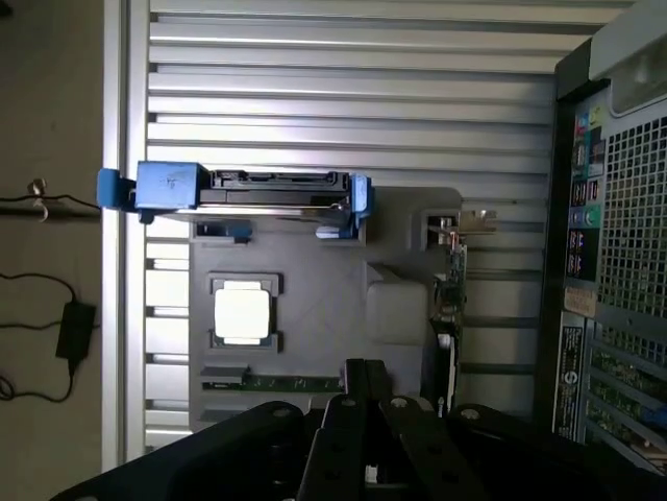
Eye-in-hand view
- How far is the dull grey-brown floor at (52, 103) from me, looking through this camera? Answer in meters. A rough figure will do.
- Roughly 1.19 m.
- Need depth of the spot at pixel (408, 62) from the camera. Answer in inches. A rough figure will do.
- 13 in, roughly.
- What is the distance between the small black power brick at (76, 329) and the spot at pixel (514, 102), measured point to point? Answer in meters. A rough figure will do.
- About 1.29 m, straight-line.
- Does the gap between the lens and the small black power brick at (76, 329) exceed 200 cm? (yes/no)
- no
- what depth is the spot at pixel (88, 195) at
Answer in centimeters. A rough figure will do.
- Close to 119 cm.
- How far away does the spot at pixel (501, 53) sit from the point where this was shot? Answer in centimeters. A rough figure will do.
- Approximately 33 cm.
